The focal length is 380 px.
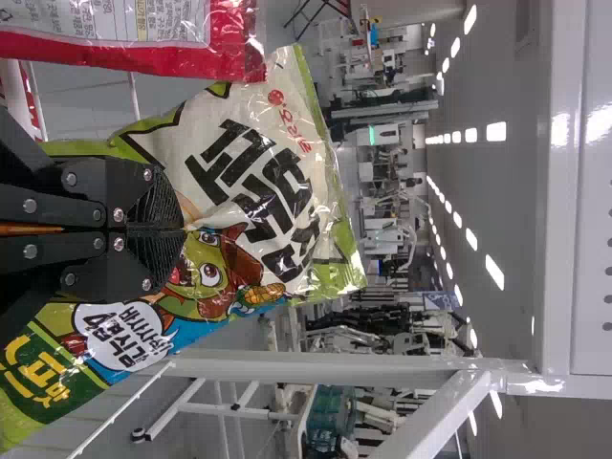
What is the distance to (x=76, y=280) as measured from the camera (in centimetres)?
11.2

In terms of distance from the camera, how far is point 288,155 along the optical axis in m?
0.228

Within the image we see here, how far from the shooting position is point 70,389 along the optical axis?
0.191 m

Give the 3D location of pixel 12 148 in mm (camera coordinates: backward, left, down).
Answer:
(-93, 74, -20)

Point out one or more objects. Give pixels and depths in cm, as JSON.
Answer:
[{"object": "green chip bag", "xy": [258, 172], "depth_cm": 21.8}]

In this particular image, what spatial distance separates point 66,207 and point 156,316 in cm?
11.8

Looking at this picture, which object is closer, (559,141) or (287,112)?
(559,141)

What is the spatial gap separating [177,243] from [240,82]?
0.374 feet

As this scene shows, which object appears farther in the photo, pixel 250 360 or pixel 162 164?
pixel 250 360

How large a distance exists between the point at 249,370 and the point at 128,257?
155 mm

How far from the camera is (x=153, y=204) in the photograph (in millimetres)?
150

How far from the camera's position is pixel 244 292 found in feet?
0.744

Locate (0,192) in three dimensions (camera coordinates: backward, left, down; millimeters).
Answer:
(-86, 71, -8)

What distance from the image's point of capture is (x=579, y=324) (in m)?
0.207

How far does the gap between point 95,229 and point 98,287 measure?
0.72 inches

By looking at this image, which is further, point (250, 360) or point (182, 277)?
point (250, 360)

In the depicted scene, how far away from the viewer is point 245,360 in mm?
259

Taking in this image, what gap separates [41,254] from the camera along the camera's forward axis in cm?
9.6
